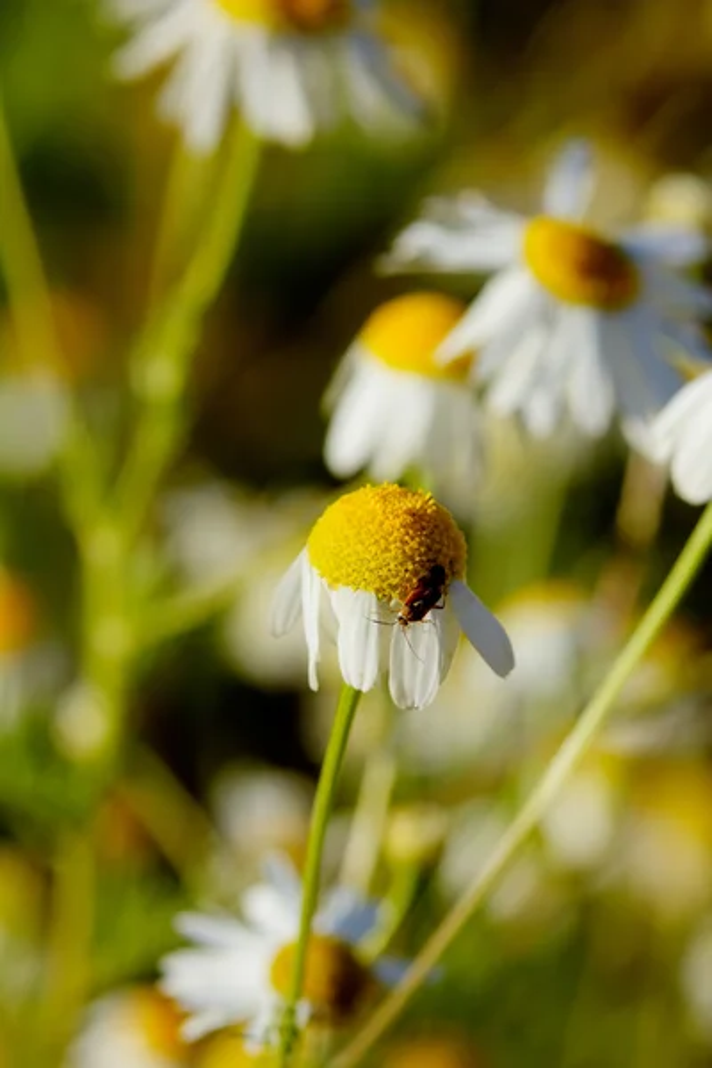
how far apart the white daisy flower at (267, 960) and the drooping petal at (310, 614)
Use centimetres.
3.7
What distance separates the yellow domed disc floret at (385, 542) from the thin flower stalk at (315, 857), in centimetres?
1.7
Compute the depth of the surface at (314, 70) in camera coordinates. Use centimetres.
18.4
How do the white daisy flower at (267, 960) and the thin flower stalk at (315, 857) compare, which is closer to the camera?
thin flower stalk
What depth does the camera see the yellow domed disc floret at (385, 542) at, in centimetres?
11.8
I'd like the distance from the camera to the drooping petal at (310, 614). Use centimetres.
12.2
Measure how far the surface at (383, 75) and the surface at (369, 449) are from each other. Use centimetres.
3.6
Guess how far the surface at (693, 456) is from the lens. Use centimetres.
13.8
